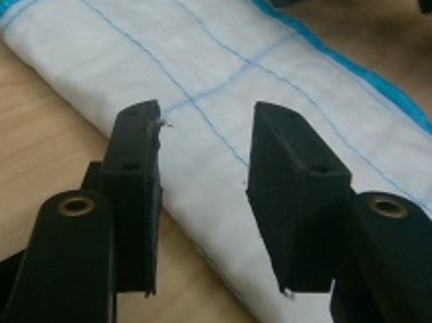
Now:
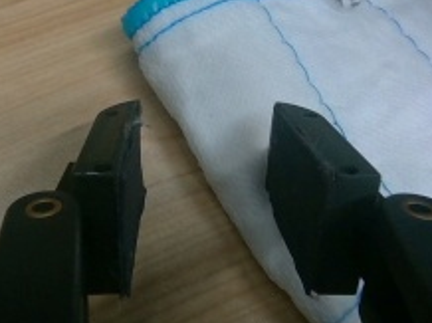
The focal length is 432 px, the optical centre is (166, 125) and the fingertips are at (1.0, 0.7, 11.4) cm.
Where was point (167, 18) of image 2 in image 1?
[16, 9]
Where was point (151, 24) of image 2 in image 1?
[6, 14]
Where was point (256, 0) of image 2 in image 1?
out of view
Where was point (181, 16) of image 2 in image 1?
[24, 6]
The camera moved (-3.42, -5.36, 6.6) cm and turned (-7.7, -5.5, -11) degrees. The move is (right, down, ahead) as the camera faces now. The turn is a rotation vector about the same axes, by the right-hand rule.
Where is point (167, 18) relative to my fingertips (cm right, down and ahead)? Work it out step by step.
In image 1: (16, 9)
Lens distortion: small
Without the rotation = (16, 9) rotated by (7.7, 5.5, 11) degrees = (85, -75)
Shift in y = -75 − 18 = -93 px
Pixels from centre = -75 − 125 = -200 px
Depth = (focal length × move down − pixels from centre × move ahead) ÷ shift = (432 × (-5.36) − (-200) × 6.6) ÷ (-93) = (-2315.52 − (-1320)) ÷ (-93) = -995.52 ÷ (-93) = 10.7 cm
Right of the camera = (x − centre x) × depth ÷ focal length = (167 − 166) × 10.7 ÷ 432 = 0.0 cm
Down from the camera = (y − centre y) × depth ÷ focal length = (18 − 125) × 10.7 ÷ 432 = -2.7 cm
Offset = (right, down, depth) − fingertips = (0.0, -2.7, 10.7) − (1.0, 0.7, 11.4) = (-1.0, -3.4, -0.7) cm
Between the fingers? no
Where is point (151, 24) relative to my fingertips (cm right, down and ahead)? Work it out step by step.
In image 1: (6, 14)
Lens distortion: small
Without the rotation = (6, 14) rotated by (7.7, 5.5, 11) degrees = (75, -72)
Shift in y = -72 − 24 = -96 px
Pixels from centre = -72 − 125 = -197 px
Depth = (focal length × move down − pixels from centre × move ahead) ÷ shift = (432 × (-5.36) − (-197) × 6.6) ÷ (-96) = (-2315.52 − (-1300.2)) ÷ (-96) = -1015.32 ÷ (-96) = 10.6 cm
Right of the camera = (x − centre x) × depth ÷ focal length = (151 − 166) × 10.6 ÷ 432 = -0.4 cm
Down from the camera = (y − centre y) × depth ÷ focal length = (24 − 125) × 10.6 ÷ 432 = -2.5 cm
Offset = (right, down, depth) − fingertips = (-0.4, -2.5, 10.6) − (1.0, 0.7, 11.4) = (-1.4, -3.2, -0.8) cm
Between the fingers? no
